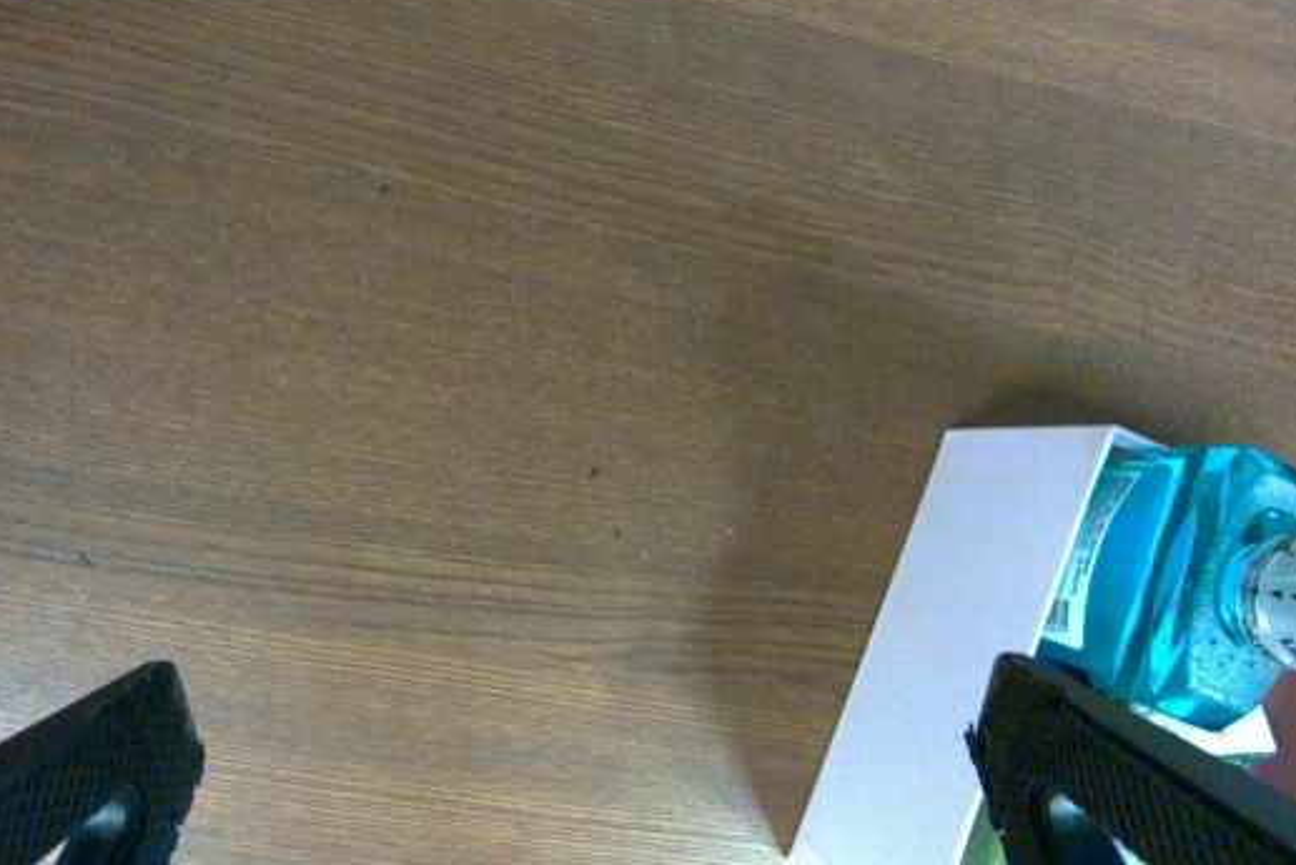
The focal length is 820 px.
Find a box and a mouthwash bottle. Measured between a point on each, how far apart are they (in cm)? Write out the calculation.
Box: pixel (896, 803), depth ~ 28.5 cm
Mouthwash bottle: pixel (1212, 597), depth ~ 20.7 cm
Gap across the image ~ 10.4 cm
Depth gap = 28.5 - 20.7 = 7.8 cm
Straight-line distance = sqrt(gap across the image**2 + depth gap**2) = sqrt(10.4**2 + 7.8**2) = 13.0 cm
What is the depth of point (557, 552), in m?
0.322
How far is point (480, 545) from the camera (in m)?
0.318
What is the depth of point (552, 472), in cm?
32.3
